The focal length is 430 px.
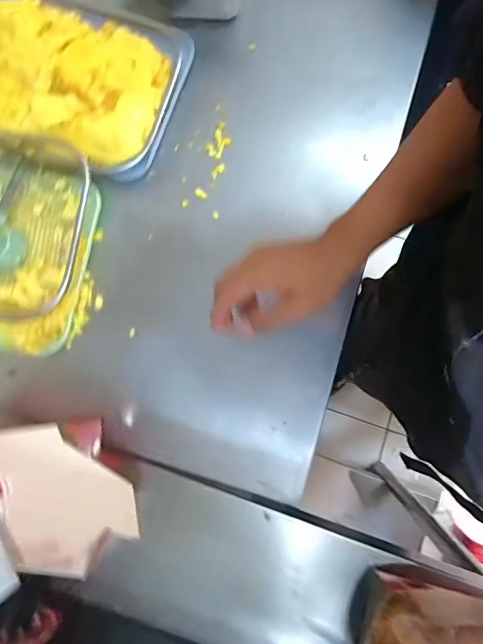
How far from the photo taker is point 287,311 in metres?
0.407

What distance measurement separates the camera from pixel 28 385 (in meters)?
0.534

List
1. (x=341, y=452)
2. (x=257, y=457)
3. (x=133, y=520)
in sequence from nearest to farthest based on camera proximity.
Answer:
(x=133, y=520)
(x=257, y=457)
(x=341, y=452)

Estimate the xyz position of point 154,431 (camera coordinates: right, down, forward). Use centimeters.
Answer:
(-9.5, 11.9, 52.1)

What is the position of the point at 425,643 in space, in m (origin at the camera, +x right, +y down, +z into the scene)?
(0.176, 0.296, 0.429)

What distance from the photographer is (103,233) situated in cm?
53.6

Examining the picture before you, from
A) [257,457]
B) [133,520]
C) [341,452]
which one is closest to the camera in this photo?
[133,520]

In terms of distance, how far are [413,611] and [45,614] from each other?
1.249 ft

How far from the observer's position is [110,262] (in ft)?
1.763

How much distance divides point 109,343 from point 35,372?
8.9 cm

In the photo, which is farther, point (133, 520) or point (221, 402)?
point (221, 402)

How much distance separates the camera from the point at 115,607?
54.0 cm

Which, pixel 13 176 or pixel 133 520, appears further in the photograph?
pixel 13 176

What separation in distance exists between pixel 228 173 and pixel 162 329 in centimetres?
21.5

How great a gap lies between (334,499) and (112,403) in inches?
29.56

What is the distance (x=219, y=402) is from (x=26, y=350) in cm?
22.9

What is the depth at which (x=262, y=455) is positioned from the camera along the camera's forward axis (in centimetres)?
51.3

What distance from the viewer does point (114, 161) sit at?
51.9 cm

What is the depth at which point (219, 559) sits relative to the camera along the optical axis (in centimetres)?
55.2

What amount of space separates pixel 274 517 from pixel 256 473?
0.069 meters

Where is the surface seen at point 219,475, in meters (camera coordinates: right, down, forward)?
(-0.020, 0.168, 0.514)

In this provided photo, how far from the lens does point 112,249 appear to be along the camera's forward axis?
53.8 cm

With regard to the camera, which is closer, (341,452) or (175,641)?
(175,641)
